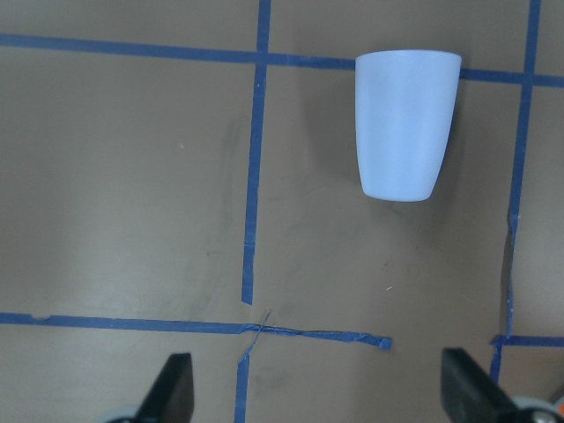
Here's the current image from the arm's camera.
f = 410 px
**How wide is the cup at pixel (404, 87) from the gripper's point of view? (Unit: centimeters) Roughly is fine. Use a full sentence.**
For the cup at pixel (404, 87), the width is 7 centimeters.

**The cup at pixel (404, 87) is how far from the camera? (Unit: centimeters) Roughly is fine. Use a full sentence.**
The camera sees the cup at pixel (404, 87) at a depth of 30 centimeters.

